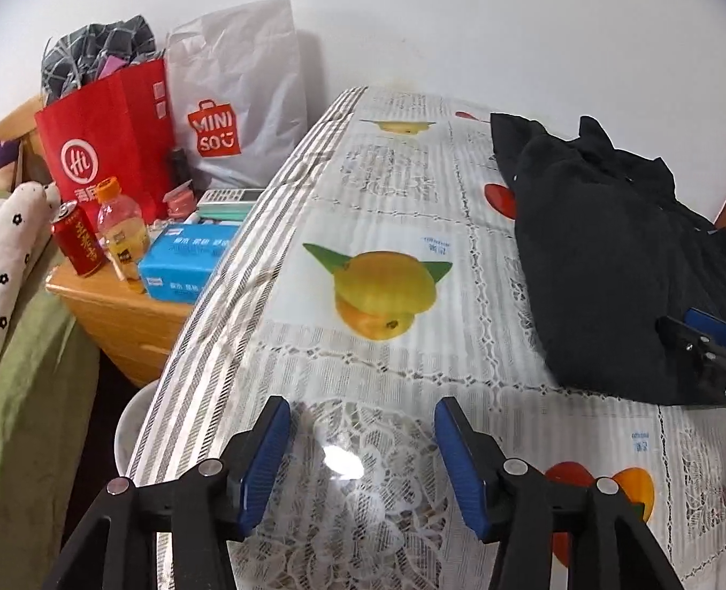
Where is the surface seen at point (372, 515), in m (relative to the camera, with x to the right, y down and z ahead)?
(0.003, 0.075, 0.094)

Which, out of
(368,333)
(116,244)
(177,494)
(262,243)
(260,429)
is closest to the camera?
(177,494)

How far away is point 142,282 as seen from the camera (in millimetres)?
342

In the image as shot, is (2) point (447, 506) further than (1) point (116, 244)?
No

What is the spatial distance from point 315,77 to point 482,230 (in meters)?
0.448

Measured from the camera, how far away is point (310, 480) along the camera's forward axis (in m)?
0.100

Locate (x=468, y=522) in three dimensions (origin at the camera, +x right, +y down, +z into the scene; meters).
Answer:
(0.027, 0.058, 0.067)

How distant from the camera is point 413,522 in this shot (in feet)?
0.303

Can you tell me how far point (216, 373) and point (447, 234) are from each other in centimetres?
15.7

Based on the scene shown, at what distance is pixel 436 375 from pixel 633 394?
117mm

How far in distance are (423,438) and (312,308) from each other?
3.01 inches

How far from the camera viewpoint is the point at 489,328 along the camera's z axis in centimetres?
15.7

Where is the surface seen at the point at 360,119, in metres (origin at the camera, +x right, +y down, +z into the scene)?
(-0.003, -0.200, 0.335)

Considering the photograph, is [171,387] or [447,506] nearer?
[447,506]

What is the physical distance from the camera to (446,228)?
0.684ft

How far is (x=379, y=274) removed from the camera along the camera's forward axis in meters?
0.173

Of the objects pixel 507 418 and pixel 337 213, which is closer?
pixel 507 418

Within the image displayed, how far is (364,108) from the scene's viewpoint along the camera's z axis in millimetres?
364

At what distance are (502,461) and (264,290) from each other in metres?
0.129

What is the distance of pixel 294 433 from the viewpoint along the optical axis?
4.38 inches

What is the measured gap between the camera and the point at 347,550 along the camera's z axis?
8.5 centimetres

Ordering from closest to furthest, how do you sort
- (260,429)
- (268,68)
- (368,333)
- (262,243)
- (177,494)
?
(177,494)
(260,429)
(368,333)
(262,243)
(268,68)

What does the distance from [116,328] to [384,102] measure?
523 millimetres
